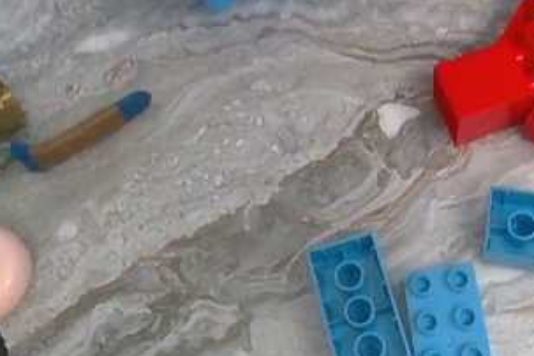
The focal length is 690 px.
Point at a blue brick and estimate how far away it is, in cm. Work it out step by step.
Position in the image: (369, 344)
Opposite edges: (327, 323), (394, 304)
Apparent size = sqrt((394 - 327)^2 + (323 - 304)^2) = 70 px
Physical size ≈ 3.0 cm
Distance from the camera = focal length * physical size / apparent size = 690 * 3.0 / 70 = 29.6 cm
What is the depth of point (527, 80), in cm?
32.6
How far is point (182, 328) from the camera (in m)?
0.328
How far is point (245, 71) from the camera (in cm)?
38.5
